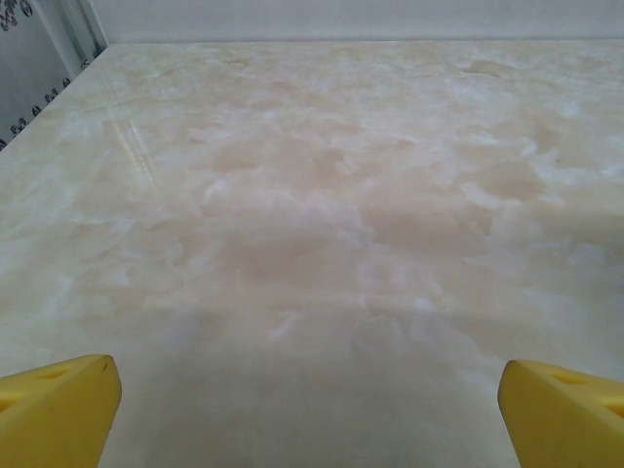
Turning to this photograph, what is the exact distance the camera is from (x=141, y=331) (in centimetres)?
17.4

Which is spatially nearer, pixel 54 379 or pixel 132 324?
pixel 54 379

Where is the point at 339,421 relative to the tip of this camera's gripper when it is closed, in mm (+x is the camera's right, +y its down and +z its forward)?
(12, 36, 51)

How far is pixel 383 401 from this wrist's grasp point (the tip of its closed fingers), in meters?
0.07

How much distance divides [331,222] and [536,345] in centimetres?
11.2

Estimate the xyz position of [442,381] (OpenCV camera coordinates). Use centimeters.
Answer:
(5.5, 5.8, 15.2)

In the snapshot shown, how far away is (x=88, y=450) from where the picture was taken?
83 mm

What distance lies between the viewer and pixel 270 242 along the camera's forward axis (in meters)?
0.21

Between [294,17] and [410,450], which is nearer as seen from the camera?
[410,450]

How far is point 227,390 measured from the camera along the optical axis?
0.15 meters

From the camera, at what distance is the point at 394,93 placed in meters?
0.30

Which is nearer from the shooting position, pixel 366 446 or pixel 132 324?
pixel 366 446

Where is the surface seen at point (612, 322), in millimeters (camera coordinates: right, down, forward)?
(134, 37, 165)

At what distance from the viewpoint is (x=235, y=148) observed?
0.26 meters

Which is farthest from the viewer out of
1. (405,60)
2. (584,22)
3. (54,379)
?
(584,22)

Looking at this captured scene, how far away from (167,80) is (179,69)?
20 mm

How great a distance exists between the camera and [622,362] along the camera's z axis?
0.15 meters

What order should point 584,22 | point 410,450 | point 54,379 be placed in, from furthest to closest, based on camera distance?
point 584,22 → point 410,450 → point 54,379

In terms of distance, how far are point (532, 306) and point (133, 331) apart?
0.598 ft

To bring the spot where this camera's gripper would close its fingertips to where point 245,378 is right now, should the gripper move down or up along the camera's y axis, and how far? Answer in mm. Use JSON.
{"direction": "down", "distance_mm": 24}

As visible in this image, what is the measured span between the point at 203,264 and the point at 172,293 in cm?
2.1

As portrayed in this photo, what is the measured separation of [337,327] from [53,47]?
0.44 metres

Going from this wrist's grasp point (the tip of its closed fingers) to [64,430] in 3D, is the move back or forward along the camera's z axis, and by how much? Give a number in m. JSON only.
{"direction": "back", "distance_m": 0.018}

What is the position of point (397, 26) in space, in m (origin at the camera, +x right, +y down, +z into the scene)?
(0.096, -0.219, 0.396)

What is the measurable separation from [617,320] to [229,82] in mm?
308

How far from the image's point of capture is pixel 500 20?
380 millimetres

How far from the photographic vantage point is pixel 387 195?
0.737 ft
